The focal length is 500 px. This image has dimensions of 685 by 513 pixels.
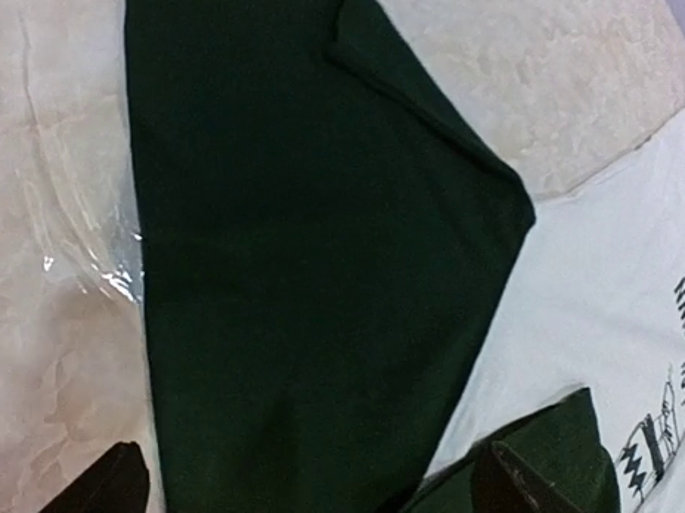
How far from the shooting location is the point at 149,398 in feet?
0.610

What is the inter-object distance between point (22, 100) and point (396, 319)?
0.196 metres

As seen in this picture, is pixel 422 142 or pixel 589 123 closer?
pixel 422 142

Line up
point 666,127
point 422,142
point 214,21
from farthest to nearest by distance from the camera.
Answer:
point 666,127 → point 422,142 → point 214,21

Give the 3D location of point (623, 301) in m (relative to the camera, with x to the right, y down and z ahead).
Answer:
(0.207, 0.036, 0.330)

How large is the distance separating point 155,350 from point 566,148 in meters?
0.290

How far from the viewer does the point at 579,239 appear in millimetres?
314

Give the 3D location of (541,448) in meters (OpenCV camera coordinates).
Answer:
(0.117, 0.114, 0.267)

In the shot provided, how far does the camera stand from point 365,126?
0.244m

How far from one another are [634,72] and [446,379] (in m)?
0.355

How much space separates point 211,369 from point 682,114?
1.683 feet

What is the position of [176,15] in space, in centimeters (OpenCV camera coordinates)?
(-7.7, -11.2, 20.5)

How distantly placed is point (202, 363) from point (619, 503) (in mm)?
296

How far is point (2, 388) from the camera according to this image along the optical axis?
0.159 m

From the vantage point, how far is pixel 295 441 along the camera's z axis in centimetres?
20.9

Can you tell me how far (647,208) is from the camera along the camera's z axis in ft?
1.189

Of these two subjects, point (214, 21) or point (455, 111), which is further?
point (455, 111)

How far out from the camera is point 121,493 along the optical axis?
0.081 metres

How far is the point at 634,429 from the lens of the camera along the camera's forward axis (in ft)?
1.060

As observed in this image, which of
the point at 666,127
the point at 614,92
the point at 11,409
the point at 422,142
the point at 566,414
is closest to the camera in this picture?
the point at 11,409

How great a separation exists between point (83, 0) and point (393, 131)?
167mm

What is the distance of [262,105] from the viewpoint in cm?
22.0
